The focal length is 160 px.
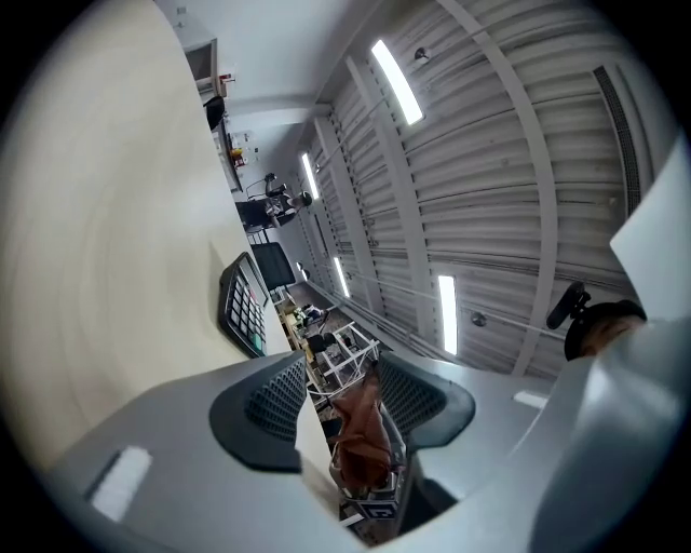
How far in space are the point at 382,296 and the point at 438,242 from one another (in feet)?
7.620

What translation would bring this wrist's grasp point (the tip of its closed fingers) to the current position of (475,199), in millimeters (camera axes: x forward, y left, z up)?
(1425, -1566, 934)

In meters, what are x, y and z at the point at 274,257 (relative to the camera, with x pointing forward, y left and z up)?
(1.493, 0.665, 0.147)

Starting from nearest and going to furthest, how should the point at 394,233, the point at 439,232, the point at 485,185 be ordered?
the point at 485,185, the point at 439,232, the point at 394,233

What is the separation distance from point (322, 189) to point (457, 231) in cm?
407.6

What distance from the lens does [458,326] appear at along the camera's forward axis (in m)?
1.777

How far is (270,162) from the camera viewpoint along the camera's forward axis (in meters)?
4.452

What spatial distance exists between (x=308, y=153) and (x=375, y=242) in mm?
3729

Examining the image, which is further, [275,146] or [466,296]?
[275,146]

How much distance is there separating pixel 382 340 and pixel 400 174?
355.1cm

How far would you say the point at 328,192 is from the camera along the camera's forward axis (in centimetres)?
450.7

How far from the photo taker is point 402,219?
7.890ft

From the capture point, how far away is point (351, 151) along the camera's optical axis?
9.976ft

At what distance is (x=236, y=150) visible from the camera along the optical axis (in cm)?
124.4

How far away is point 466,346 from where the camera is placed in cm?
232.6

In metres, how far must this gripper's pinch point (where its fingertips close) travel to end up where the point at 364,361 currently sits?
3.684

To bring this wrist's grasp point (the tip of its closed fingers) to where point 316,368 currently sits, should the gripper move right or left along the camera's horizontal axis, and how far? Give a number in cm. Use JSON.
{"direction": "left", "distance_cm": 29.3}

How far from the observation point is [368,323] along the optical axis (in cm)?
444.4

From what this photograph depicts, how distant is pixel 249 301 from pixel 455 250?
8.353 feet

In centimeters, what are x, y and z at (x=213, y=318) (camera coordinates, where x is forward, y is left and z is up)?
(14.0, 13.6, -4.7)

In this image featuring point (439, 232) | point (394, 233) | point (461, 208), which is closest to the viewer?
point (461, 208)

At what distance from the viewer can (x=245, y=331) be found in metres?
0.174

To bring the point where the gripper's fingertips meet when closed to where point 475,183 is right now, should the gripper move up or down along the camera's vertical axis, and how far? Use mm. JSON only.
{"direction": "up", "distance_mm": 1101}

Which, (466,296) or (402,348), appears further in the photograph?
(402,348)

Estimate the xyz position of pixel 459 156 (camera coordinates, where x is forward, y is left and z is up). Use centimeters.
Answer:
(145.3, -138.1, 139.9)

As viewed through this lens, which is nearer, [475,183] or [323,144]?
[475,183]

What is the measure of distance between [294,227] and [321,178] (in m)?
1.721
